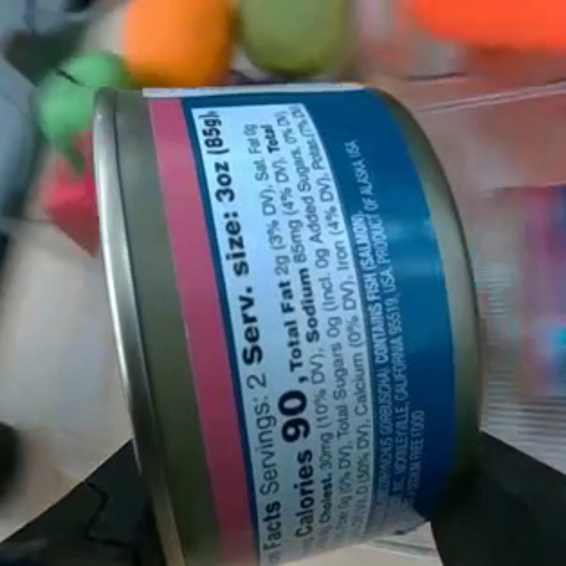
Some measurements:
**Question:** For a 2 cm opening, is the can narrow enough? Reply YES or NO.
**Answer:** NO.

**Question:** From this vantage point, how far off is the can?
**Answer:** Estimated at 6.9 cm.

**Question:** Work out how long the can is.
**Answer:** It comes to about 6.7 cm.

